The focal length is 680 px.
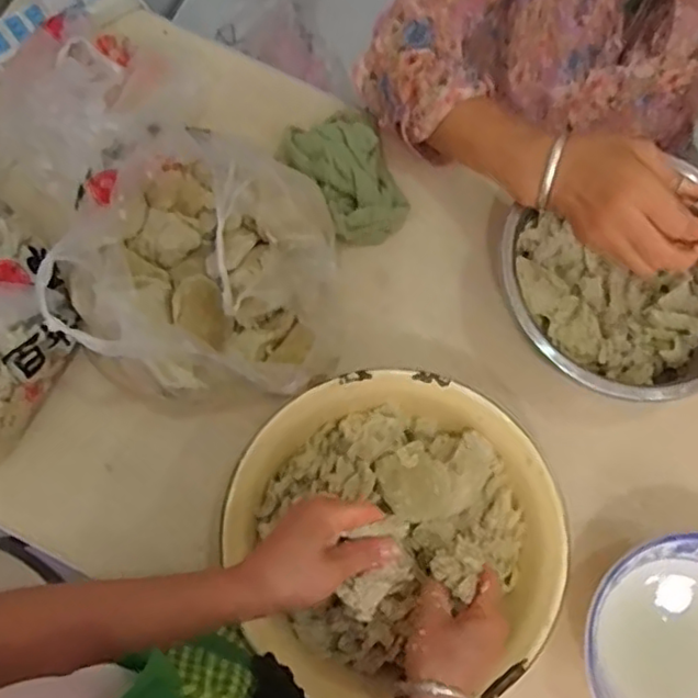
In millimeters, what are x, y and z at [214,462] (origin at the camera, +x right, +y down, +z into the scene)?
(-129, 109, 639)

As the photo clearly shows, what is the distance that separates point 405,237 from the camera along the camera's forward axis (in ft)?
2.357

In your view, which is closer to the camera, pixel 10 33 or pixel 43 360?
pixel 43 360

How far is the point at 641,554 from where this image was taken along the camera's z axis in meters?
0.588

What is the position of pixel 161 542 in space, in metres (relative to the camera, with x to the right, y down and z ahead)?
(-0.179, 0.185, 0.633)

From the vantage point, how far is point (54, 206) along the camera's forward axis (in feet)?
2.345

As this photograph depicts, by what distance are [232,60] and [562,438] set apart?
1.697 ft

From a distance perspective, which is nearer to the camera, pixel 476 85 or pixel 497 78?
pixel 476 85

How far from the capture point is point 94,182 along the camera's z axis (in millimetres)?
569

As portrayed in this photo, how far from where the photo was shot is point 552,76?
2.735 feet

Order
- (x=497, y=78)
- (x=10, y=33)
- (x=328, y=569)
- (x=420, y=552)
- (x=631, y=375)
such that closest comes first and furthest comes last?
(x=328, y=569)
(x=420, y=552)
(x=631, y=375)
(x=10, y=33)
(x=497, y=78)

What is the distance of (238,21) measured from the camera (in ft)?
3.338

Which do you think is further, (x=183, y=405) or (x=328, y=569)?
(x=183, y=405)

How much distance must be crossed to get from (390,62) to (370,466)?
15.86 inches

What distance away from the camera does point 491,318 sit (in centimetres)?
70.6

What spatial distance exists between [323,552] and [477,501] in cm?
19.7

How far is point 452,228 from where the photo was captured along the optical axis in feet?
2.383

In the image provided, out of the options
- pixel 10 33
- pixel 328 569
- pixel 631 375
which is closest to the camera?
pixel 328 569

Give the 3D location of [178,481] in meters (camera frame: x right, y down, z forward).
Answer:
(-0.163, 0.126, 0.635)

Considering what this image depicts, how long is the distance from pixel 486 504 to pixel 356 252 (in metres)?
0.281

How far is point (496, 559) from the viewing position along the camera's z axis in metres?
0.580

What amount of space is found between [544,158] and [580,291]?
0.144 m

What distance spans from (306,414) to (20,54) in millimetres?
453
